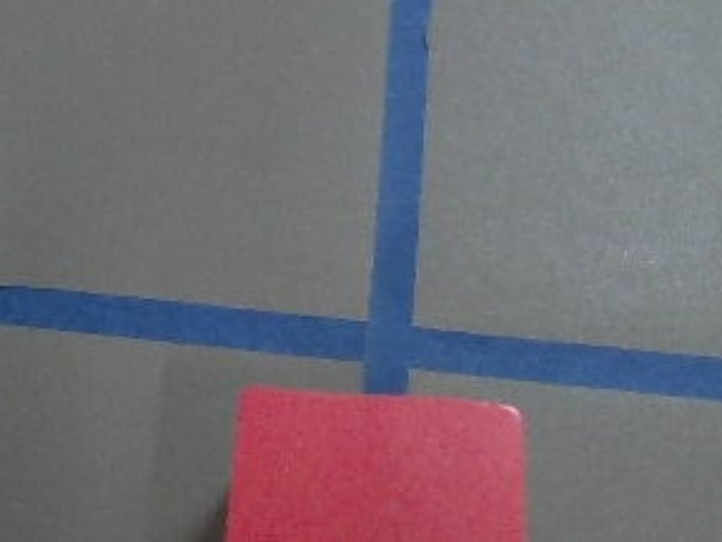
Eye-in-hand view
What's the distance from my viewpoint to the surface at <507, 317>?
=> 10.5in.
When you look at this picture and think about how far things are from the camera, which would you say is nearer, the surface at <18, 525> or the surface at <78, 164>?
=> The surface at <18, 525>.
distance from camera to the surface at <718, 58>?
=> 11.8in.
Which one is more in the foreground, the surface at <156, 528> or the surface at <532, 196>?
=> The surface at <156, 528>.
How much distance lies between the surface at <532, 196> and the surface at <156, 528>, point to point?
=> 4.6in.
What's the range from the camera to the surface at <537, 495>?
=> 9.9in.
